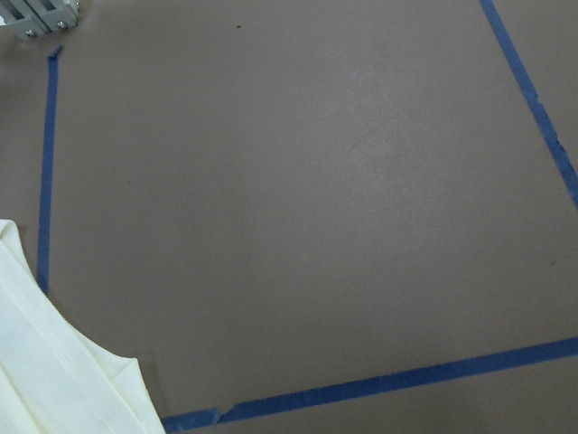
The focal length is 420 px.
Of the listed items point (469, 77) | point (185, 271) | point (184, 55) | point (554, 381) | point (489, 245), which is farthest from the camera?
point (184, 55)

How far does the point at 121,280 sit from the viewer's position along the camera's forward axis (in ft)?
1.027

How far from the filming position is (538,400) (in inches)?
9.71

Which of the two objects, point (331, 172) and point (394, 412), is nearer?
point (394, 412)

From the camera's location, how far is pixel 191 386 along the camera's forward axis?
0.910 ft

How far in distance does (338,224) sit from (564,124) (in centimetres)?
18.4

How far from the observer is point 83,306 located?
310 mm

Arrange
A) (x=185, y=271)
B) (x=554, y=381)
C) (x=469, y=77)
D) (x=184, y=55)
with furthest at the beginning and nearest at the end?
1. (x=184, y=55)
2. (x=469, y=77)
3. (x=185, y=271)
4. (x=554, y=381)

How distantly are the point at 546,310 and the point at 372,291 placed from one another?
0.109m

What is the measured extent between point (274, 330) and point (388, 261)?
0.092 meters

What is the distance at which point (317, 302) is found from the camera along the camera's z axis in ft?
0.940

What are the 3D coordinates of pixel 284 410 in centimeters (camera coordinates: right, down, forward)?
(-0.3, 12.3, 26.4)

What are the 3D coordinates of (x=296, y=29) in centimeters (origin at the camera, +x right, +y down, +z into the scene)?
(0.6, -16.9, 37.9)

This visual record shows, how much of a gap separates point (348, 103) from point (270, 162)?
8.1 centimetres

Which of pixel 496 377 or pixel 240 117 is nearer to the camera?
pixel 496 377

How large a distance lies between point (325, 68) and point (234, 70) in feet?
0.266

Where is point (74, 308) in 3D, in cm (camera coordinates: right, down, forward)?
(-16.0, 6.9, 31.0)

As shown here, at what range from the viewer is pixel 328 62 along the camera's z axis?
360 millimetres

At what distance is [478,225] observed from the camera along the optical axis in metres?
0.290

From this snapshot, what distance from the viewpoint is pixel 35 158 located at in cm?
36.7

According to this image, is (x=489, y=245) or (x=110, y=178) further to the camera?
(x=110, y=178)

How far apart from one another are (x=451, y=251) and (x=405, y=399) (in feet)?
0.331

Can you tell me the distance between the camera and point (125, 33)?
0.408 meters
